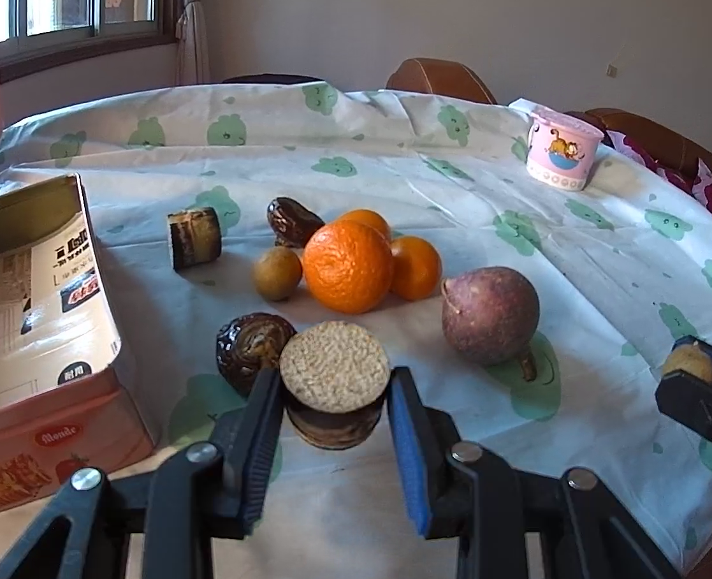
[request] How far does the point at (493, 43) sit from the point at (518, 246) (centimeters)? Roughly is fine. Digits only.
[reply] 248
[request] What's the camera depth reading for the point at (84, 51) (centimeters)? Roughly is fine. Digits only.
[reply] 109
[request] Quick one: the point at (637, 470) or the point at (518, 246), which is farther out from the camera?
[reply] point at (518, 246)
